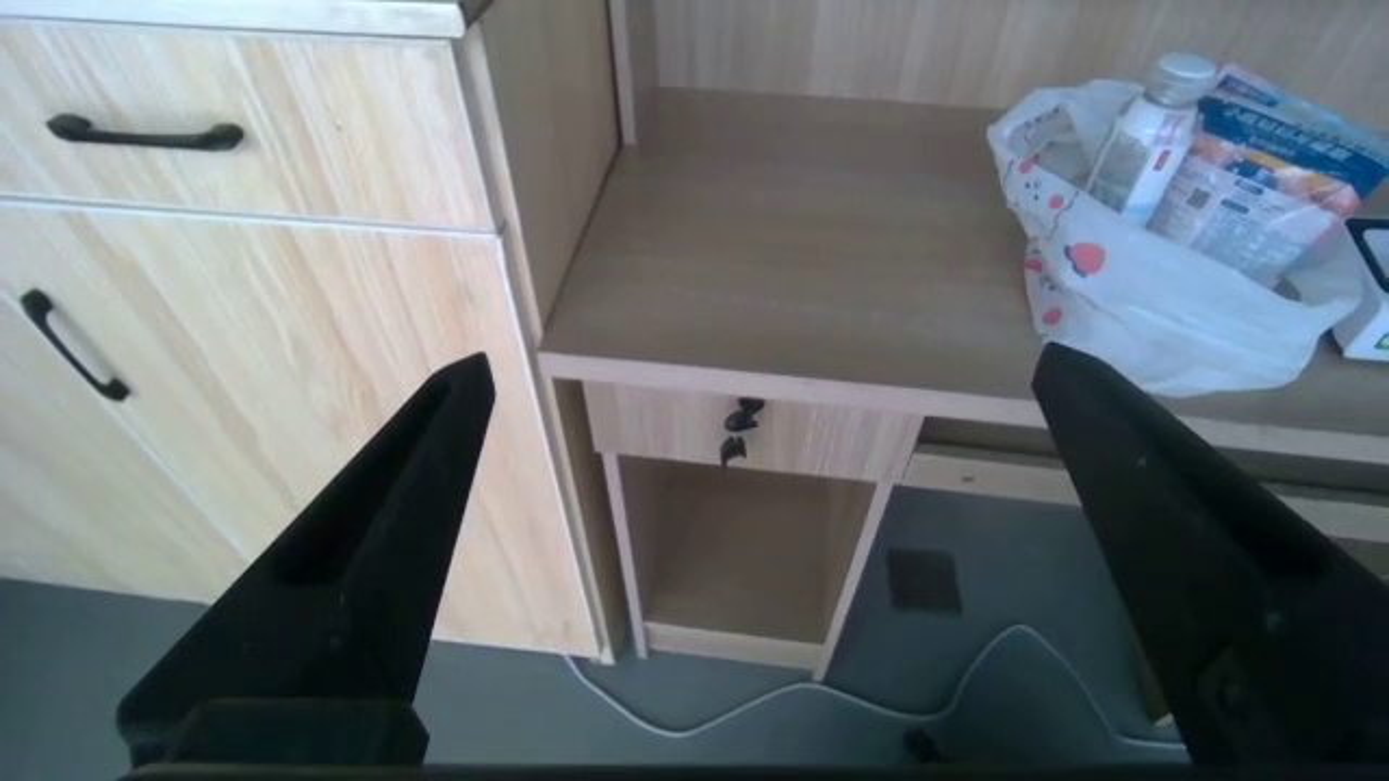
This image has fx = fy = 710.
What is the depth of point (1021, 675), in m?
1.009
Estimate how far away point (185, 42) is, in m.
0.384
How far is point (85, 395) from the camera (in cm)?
63.2
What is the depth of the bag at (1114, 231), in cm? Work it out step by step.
Physical size ≈ 27.6 cm
Edge pixels: (987, 130), (1296, 376)
Size in the image = √((1296 - 987)² + (376 - 130)²) = 395 px
Depth = focal length · physical size / size in the image = 710 · 27.6 / 395 = 49.6 cm
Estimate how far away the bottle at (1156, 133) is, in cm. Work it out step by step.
Physical size ≈ 5.2 cm
Edge pixels: (1120, 113), (1188, 151)
Size in the image = √((1188 - 1120)² + (151 - 113)²) = 78 px
Depth = focal length · physical size / size in the image = 710 · 5.2 / 78 = 47.3 cm
